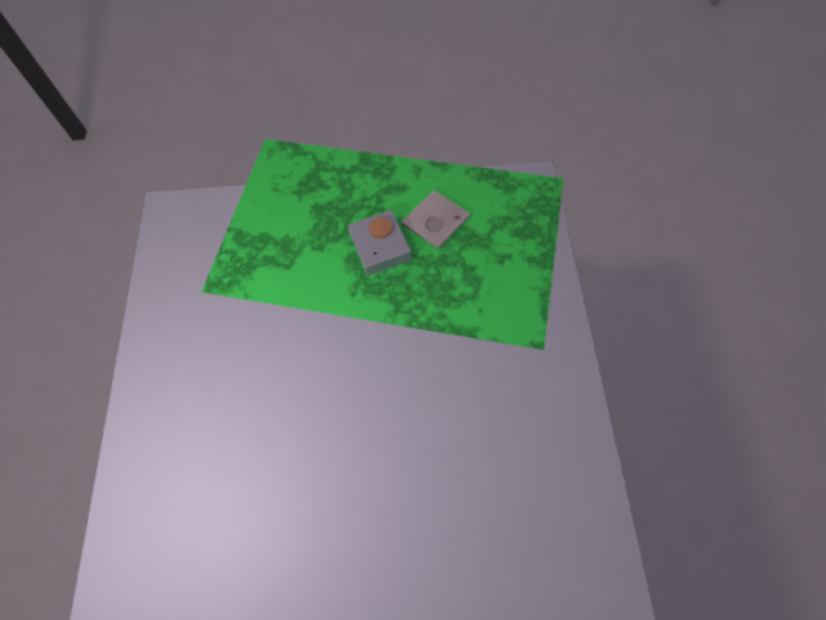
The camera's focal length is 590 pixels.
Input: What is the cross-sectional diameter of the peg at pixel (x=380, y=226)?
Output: Roughly 0.042m
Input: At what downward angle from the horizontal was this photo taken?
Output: Roughly 63°
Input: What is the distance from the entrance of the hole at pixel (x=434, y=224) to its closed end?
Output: Roughly 0.004m
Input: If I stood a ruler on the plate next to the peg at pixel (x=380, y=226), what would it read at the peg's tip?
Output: Roughly 0.007m
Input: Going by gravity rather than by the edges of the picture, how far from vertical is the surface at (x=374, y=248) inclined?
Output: Roughly 90°
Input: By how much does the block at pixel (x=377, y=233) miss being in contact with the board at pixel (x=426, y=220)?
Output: Roughly 0.012m
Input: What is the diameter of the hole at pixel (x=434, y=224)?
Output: Roughly 0.036m
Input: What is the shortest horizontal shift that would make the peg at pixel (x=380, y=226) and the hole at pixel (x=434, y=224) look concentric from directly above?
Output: Roughly 0.102m
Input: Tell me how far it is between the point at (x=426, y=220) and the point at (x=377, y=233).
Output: Roughly 0.105m
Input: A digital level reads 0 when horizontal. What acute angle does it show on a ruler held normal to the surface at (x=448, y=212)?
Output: Roughly 89°
